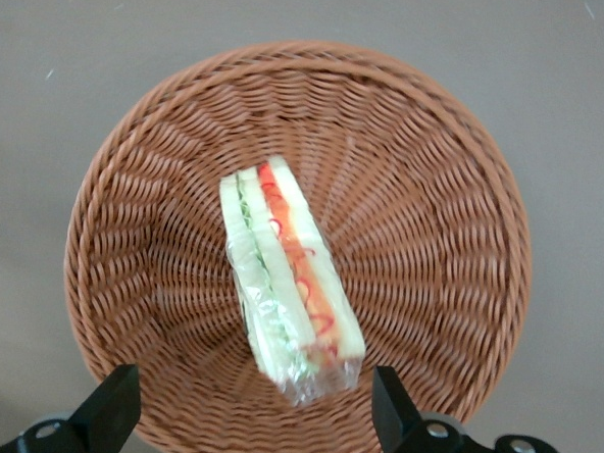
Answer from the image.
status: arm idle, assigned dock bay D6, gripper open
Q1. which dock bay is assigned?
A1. The assigned dock bay is D6.

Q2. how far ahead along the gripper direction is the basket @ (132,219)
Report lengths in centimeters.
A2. 11.8 cm

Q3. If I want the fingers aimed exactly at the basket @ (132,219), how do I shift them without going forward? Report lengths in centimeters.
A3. 9.4 cm left and 5.1 cm up

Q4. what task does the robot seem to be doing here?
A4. It looks like a pick-and-place task, either picking a wrapped sandwich out of a wicker basket or having just placed it there.

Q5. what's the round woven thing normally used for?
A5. It's a basket, normally used for holding or serving items such as food.

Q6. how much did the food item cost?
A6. Can't tell, the photo doesn't show a price.

